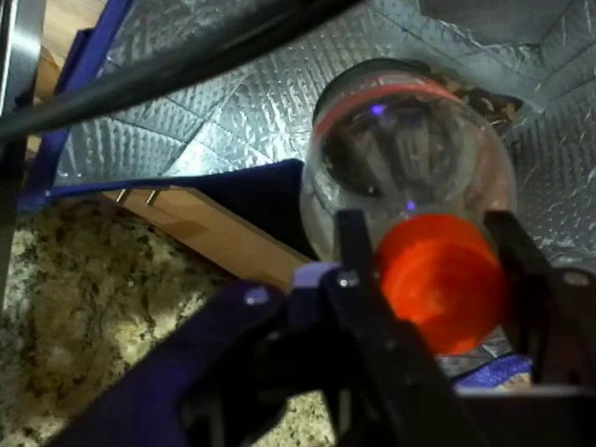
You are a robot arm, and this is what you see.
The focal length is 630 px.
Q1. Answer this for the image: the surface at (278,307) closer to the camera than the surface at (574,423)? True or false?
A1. false

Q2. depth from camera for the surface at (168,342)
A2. 10.9 cm

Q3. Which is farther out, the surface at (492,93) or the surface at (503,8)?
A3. the surface at (492,93)

